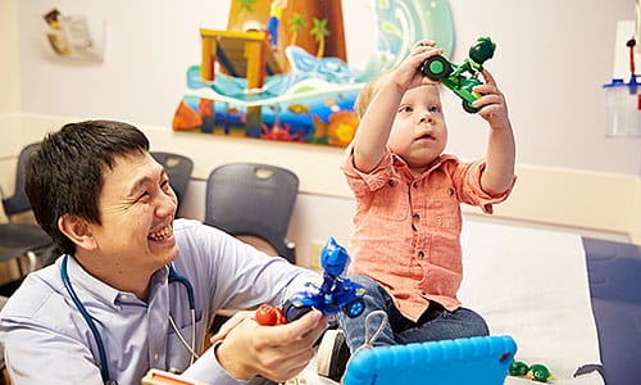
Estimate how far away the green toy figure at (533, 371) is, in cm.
153.8
